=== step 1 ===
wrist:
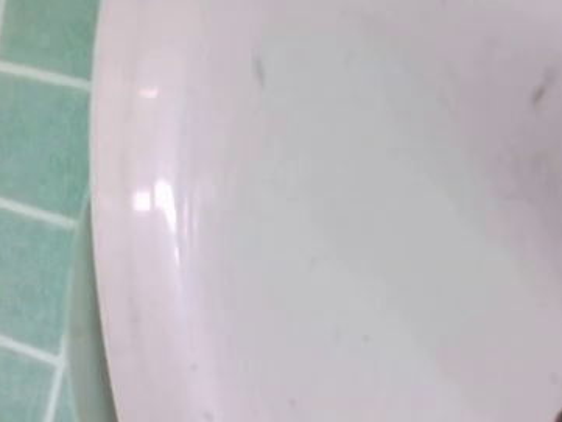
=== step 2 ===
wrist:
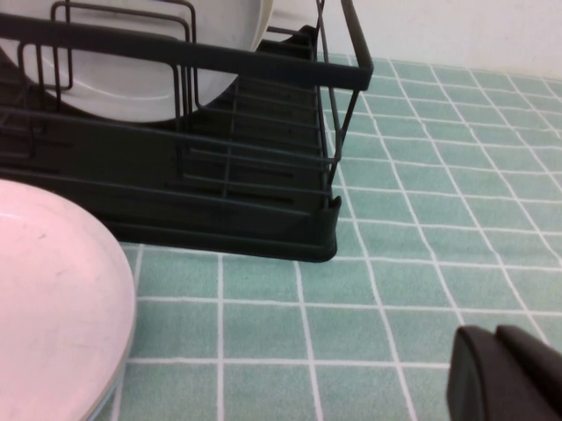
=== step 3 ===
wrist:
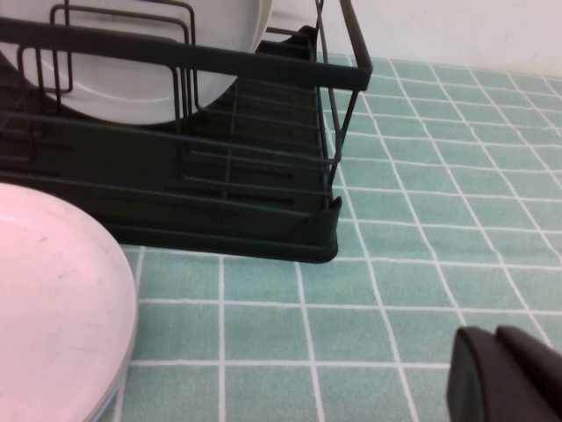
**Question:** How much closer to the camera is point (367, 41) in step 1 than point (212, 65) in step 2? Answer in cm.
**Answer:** 9.5 centimeters.

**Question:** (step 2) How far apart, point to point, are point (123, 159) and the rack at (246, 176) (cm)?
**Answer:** 8.5 centimeters.

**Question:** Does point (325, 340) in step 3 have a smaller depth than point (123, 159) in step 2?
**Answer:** Yes.

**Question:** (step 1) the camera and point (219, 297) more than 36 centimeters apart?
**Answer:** No.

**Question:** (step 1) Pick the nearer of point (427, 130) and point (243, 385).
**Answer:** Point (427, 130).

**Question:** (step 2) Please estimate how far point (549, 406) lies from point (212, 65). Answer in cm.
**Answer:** 22.7 centimeters.

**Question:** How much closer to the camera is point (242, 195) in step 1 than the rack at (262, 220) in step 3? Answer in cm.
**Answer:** 11.3 centimeters.

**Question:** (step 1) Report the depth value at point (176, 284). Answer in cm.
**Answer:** 26.3 centimeters.

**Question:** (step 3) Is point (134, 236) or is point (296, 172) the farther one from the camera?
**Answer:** Point (296, 172).

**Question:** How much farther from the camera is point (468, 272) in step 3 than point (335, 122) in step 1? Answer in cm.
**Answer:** 18.7 centimeters.

